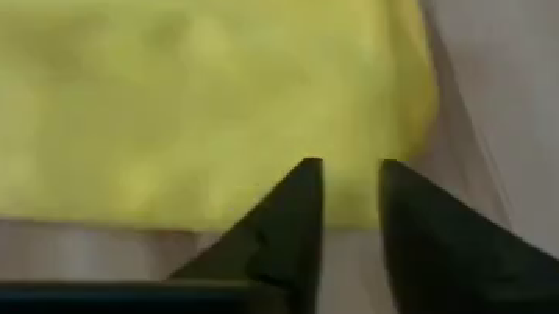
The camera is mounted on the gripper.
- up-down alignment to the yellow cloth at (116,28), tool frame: 2 cm up
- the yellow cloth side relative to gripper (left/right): left
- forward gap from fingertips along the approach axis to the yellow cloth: 7 cm
